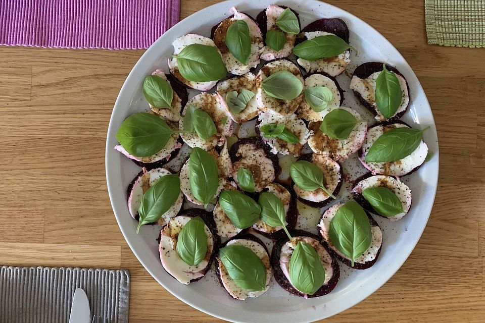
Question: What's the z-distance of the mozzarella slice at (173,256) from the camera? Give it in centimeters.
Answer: 54.7

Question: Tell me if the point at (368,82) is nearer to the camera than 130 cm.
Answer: Yep.

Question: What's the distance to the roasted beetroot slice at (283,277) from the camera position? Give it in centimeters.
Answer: 55.8

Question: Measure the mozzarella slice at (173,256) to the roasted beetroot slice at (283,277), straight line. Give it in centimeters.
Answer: 10.6

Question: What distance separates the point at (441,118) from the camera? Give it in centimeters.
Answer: 57.9

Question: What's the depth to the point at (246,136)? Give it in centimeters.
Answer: 56.3

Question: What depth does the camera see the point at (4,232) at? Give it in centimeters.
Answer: 57.7

